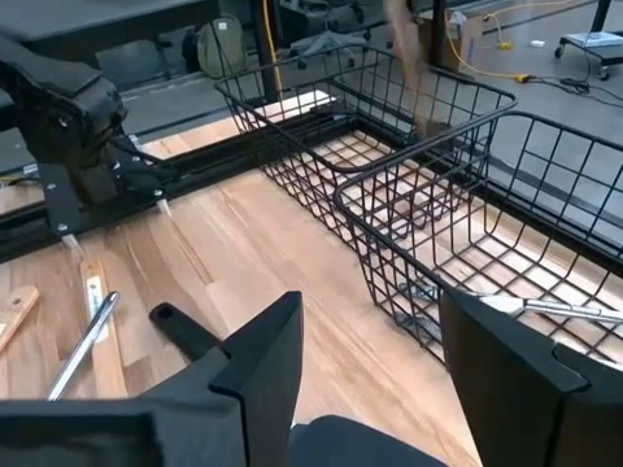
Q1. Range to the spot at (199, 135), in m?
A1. 0.674 meters

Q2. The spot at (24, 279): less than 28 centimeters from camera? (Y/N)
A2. N

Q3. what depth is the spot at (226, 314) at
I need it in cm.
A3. 38.9 centimeters

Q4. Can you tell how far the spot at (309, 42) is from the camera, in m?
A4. 3.471 meters

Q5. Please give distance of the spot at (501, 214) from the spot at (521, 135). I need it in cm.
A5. 217.9 centimeters

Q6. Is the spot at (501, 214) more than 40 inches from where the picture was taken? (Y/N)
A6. N

